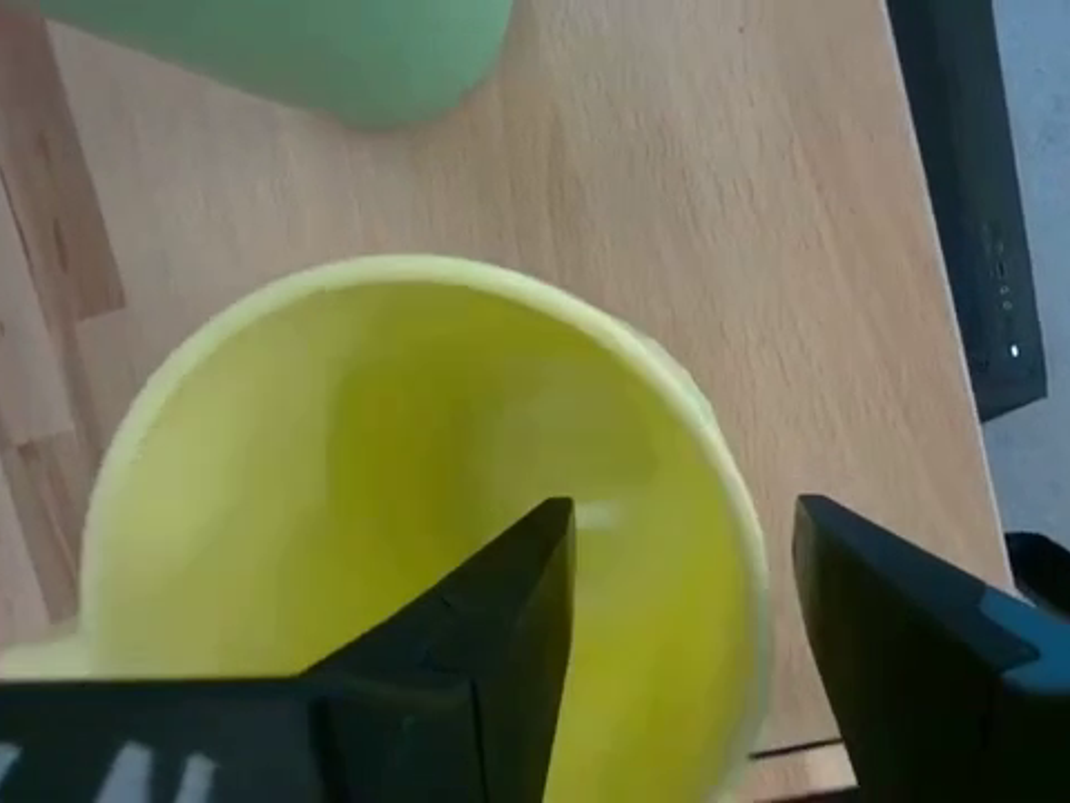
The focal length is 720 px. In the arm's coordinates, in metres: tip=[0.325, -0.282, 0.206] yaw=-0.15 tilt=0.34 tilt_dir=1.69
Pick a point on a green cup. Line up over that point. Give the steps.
Green cup: at (375, 63)
Where the gripper would land: (694, 470)
Offset right in the image ≈ -0.059 m
Offset up in the image ≈ 0.080 m
Image right, in the arm's axes = (cos(yaw), sin(yaw)) = (cos(-0.15), sin(-0.15)) = (0.989, -0.149)
Image up, in the arm's axes = (-sin(yaw), cos(yaw)) = (0.149, 0.989)
Move = offset right × image right + offset up × image up = -0.059 × (0.989, -0.149) + 0.080 × (0.149, 0.989) = (-0.046, 0.088) m
New position = tip + move = (0.325, -0.282) + (-0.046, 0.088) = (0.279, -0.194) m
Distance to move = √((-0.046)² + 0.088²) = 0.099 m
Lined up before the move (within 0.02 m)? 0.099 ≥ 0.02, so no
